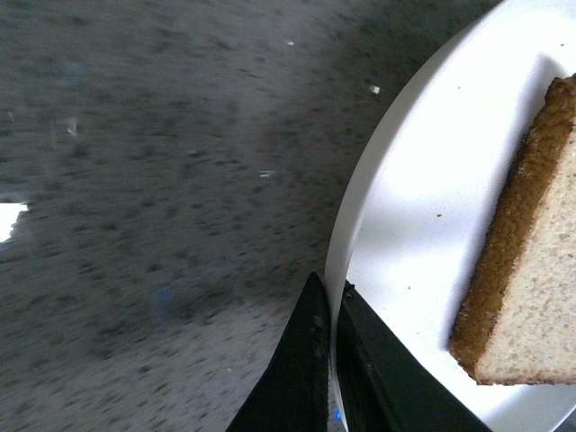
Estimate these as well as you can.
Estimate how far from the lens the spot at pixel (479, 89) is. Reply in plain English.
Answer:
Roughly 112 mm.
Is the spot at pixel (485, 145) set back farther from the camera than the spot at pixel (131, 100)?
Answer:
yes
How far is the spot at pixel (153, 360) from the spot at pixel (531, 267)? Reply in plain English.
Answer:
Around 128 mm.
What's the depth to the spot at pixel (164, 204)? Reply in plain English.
Answer:
97 mm from the camera.
From where this photo was taken, how far away is the spot at pixel (430, 133)? Reply in plain English.
Answer:
The spot at pixel (430, 133) sits about 109 mm away.
how far away is the spot at pixel (153, 360) from the camera in this shot
Reply in plain English.
Answer:
It's roughly 108 mm from the lens.
